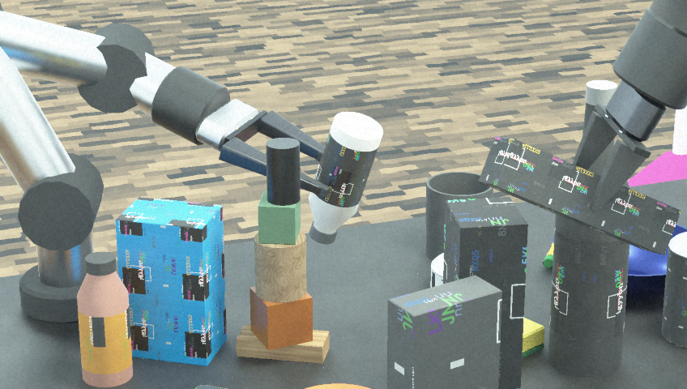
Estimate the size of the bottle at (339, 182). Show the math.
Actual span ≈ 15.4 cm
Edges: (319, 243), (362, 114)
Span in the image = √((362 − 319)² + (243 − 114)²) = 136 px
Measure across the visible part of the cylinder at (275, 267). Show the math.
Actual span ≈ 5.1 cm
Edges: (255, 267), (305, 267)
Span in the image = 305 − 255 = 50 px
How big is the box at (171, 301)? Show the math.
Actual span ≈ 16.8 cm
Edges: (168, 200), (173, 361)
Span in the image = √((173 − 168)² + (361 − 200)²) = 161 px
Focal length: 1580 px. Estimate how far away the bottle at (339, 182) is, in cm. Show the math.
Distance = focal length × actual span / span in the image = 1580 × 15.4 / 136 = 178.9 cm
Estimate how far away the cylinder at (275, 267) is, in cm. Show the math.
Distance = focal length × actual span / span in the image = 1580 × 5.1 / 50 = 161.2 cm
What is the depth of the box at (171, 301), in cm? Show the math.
Distance = focal length × actual span / span in the image = 1580 × 16.8 / 161 = 164.9 cm
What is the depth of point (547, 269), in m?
1.861
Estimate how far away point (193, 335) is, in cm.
162.6
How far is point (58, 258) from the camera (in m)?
1.721
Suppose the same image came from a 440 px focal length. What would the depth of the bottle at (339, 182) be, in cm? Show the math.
Distance = focal length × actual span / span in the image = 440 × 15.4 / 136 = 49.8 cm
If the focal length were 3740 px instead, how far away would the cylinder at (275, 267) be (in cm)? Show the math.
Distance = focal length × actual span / span in the image = 3740 × 5.1 / 50 = 381.5 cm
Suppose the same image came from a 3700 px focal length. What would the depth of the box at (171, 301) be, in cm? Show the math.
Distance = focal length × actual span / span in the image = 3700 × 16.8 / 161 = 386.1 cm
